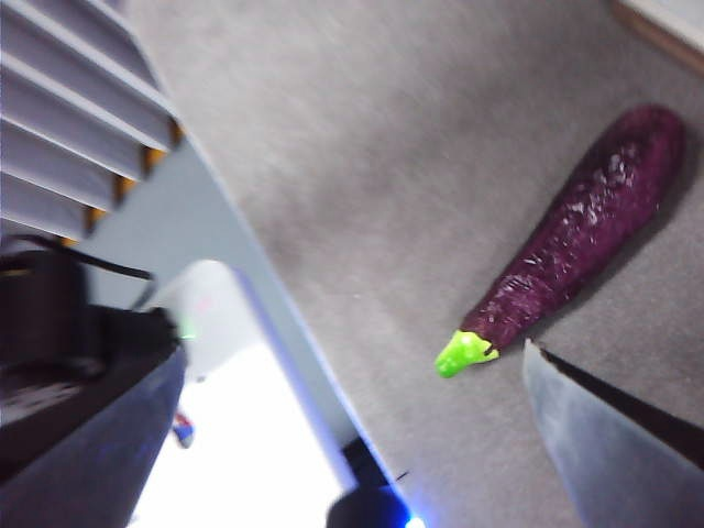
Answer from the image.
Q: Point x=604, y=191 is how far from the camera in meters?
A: 0.239 m
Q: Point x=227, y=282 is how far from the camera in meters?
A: 0.370 m
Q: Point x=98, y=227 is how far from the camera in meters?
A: 1.594 m
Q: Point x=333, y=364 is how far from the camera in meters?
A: 0.316 m
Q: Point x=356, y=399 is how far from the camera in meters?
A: 0.304 m
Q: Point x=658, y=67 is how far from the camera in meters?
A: 0.275 m
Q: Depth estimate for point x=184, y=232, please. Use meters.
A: 1.419 m
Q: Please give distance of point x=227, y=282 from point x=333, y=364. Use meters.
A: 0.111 m
